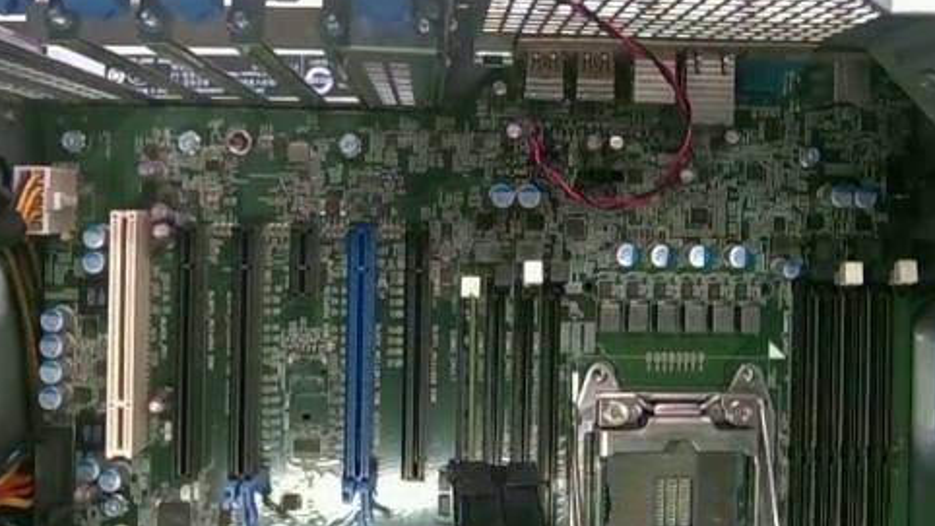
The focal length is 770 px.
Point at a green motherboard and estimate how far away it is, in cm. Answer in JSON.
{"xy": [385, 307], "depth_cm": 28.0}
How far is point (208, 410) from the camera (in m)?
0.278
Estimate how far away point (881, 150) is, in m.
0.289
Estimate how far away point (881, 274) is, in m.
0.271
